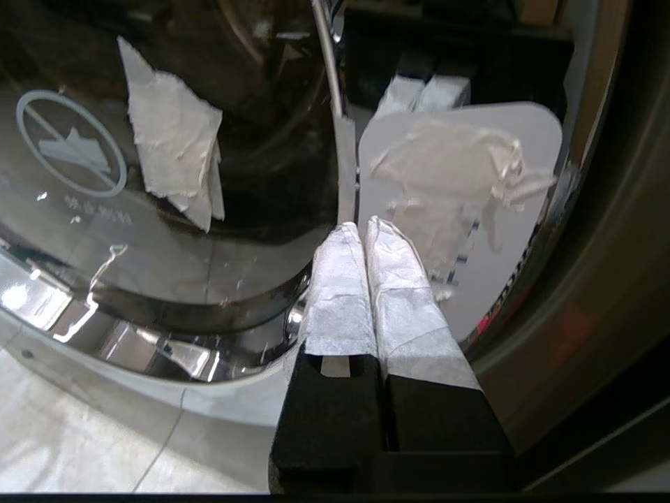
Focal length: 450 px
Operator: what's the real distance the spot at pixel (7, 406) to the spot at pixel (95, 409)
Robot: Around 13 centimetres, point to point.
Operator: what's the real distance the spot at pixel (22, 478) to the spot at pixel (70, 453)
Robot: Around 6 centimetres, point to point.
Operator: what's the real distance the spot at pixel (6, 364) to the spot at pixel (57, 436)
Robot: Around 17 centimetres, point to point.
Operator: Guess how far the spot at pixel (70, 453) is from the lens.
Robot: Looks like 64 centimetres.
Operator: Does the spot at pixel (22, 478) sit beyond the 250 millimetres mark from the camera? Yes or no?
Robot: yes
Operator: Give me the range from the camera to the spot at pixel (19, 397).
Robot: Approximately 69 centimetres.
